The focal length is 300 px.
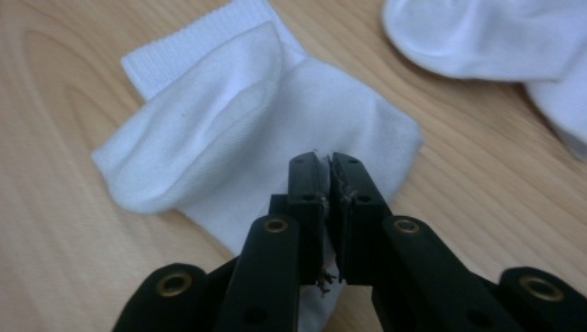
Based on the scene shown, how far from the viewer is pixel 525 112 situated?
5.44 inches

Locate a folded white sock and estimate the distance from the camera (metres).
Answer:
(229,130), 0.111 metres

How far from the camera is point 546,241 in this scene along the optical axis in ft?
0.386

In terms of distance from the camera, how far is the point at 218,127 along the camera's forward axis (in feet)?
0.370

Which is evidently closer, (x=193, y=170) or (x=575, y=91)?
(x=193, y=170)

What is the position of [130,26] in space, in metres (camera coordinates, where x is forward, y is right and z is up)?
(0.141, -0.076, 0.065)

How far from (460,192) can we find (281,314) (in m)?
0.102

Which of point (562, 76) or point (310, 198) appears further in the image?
point (562, 76)

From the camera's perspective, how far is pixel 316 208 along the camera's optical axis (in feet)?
0.257

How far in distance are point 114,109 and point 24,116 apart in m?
0.035

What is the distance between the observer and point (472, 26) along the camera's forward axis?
0.439 ft

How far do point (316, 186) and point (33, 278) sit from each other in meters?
0.099

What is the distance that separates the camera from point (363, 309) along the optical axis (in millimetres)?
86

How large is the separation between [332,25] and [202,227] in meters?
0.115

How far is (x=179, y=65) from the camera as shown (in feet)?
0.427

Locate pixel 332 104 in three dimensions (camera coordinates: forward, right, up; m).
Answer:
(0.114, 0.015, 0.023)

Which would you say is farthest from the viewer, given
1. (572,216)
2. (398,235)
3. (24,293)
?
(572,216)

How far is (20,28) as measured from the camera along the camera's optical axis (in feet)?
0.448
